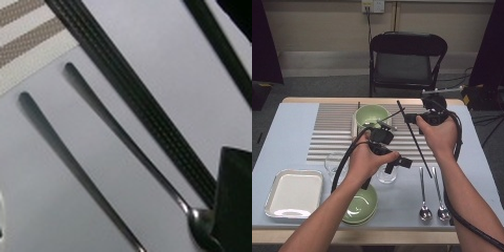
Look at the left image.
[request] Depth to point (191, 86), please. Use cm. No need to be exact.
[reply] 35 centimeters
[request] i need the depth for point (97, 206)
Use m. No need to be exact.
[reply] 0.25 meters
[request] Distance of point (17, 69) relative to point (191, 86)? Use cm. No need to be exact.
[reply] 15 centimeters
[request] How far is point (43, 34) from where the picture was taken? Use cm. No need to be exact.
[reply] 28 centimeters
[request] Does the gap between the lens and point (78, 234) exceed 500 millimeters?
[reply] nope
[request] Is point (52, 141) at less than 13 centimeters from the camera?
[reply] nope
